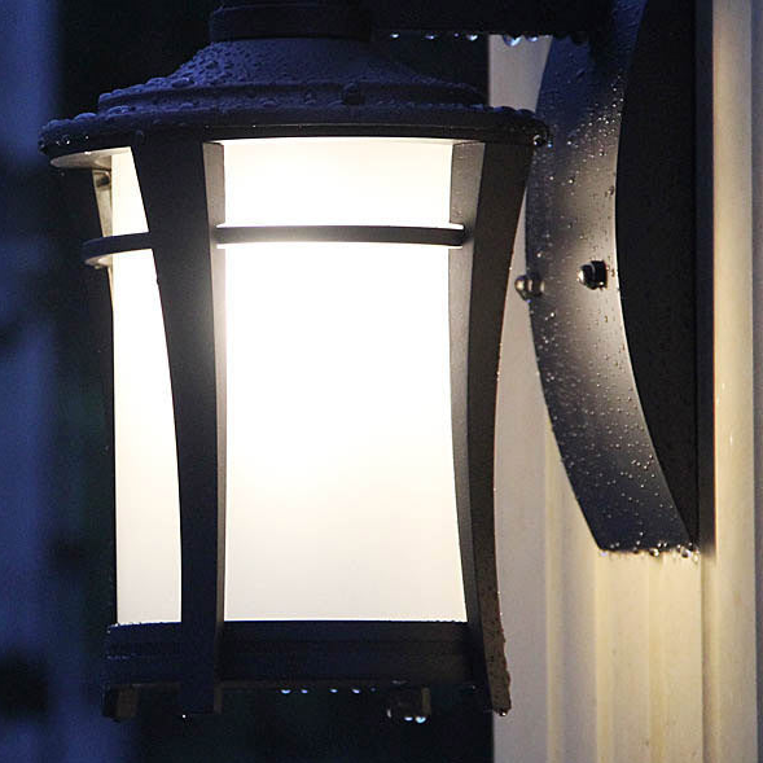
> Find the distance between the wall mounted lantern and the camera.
44.8 inches.
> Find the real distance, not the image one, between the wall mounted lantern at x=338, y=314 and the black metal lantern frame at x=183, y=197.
2.8 inches.
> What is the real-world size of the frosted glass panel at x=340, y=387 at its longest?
6.7 inches.
